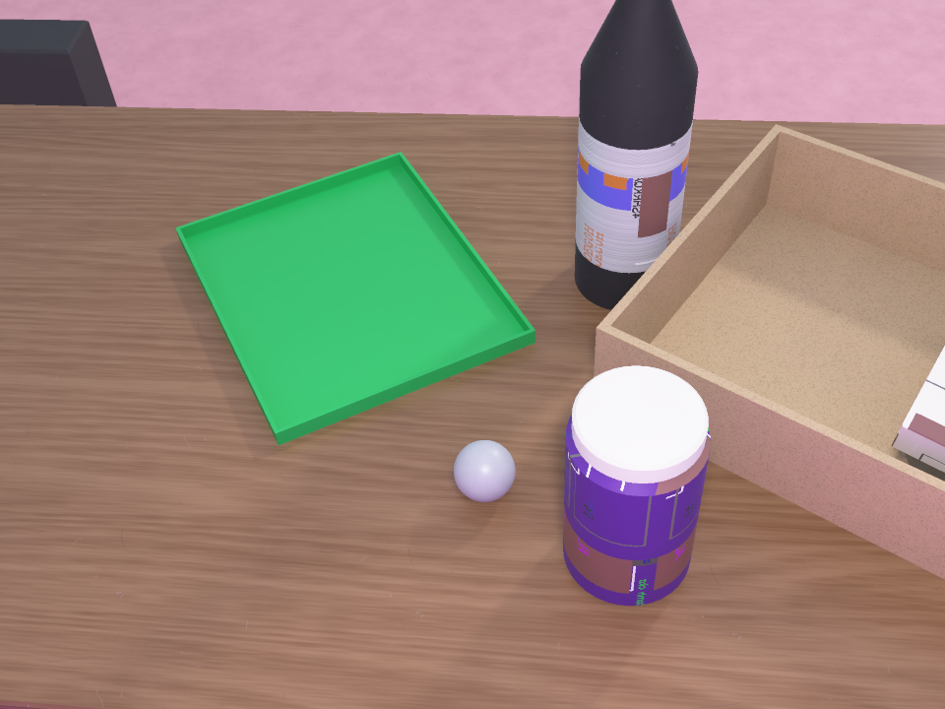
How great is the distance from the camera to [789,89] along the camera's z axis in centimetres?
228.5

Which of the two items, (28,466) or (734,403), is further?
(28,466)

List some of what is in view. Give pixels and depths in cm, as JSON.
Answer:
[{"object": "ball", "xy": [484, 471], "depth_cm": 70.7}]

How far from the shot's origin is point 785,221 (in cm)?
90.0

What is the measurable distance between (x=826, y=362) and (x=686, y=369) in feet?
0.49

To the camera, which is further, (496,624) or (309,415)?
(309,415)

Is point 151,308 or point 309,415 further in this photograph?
point 151,308

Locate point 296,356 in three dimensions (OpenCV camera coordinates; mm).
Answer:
(-128, 2, 825)

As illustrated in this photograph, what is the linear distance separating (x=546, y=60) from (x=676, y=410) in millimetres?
1908

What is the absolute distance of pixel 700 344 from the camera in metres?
0.81

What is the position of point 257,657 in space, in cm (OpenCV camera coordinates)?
(-12.7, 17.9, 66.7)

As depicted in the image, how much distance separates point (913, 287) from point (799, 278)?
0.271ft

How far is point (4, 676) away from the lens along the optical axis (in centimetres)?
66.6

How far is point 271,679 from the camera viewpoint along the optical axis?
2.156ft

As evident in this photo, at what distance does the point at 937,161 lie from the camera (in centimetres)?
94.6

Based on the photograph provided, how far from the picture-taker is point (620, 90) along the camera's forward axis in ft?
2.32

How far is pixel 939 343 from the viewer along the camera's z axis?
2.642ft

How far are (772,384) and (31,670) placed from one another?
51.3cm
